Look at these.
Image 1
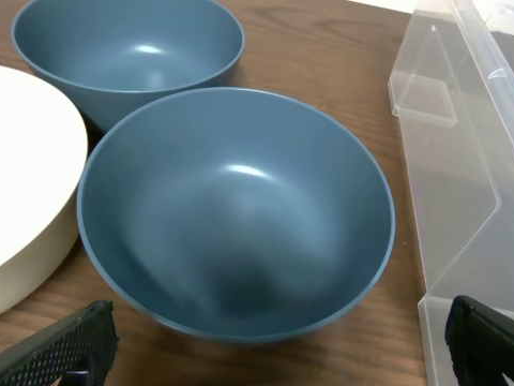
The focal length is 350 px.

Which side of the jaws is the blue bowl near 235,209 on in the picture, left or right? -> Left.
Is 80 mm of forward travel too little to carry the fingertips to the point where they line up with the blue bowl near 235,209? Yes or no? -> Yes.
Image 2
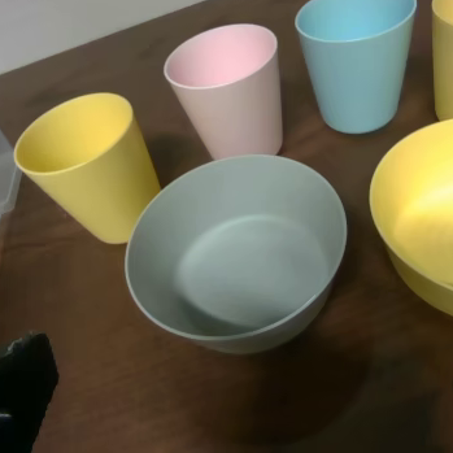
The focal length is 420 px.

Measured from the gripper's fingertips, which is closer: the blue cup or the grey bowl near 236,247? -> The grey bowl.
